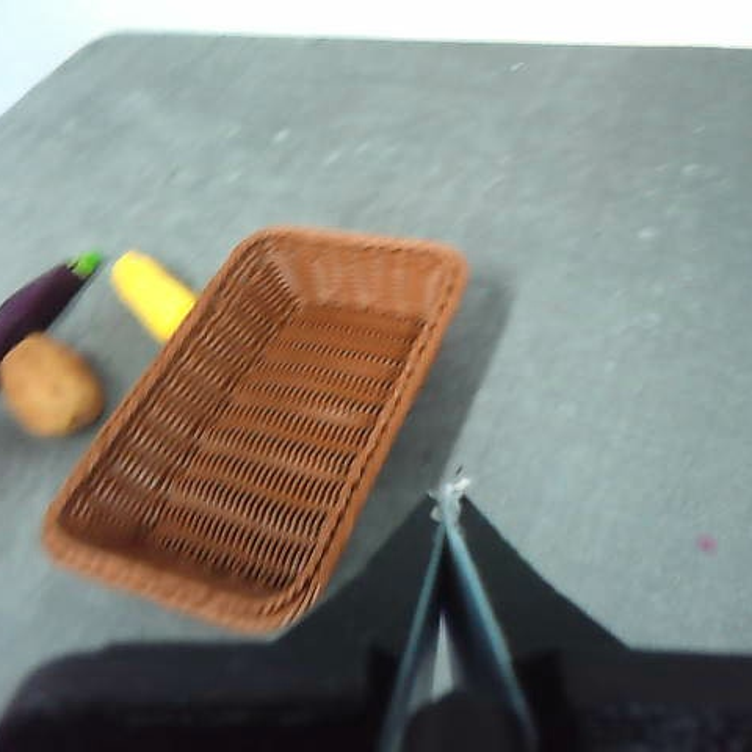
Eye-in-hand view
Which is less likely to get stuck when fed through a small hole, the potato or the basket at (x=213, y=500)?
the potato
Claim one: the basket at (x=213, y=500) is bigger than the potato. Claim two: the potato is bigger than the basket at (x=213, y=500). Which claim is true, claim one or claim two?
claim one
If the purple eggplant were slid sideways to the nearer side edge of the photo, which edge would it reach, left or right?
left
To keep a napkin apart from the potato, which side of the photo, left or right, should it be placed on?
right
When the potato is dragged toward the photo's centre, which side of it trails, right or left?
left
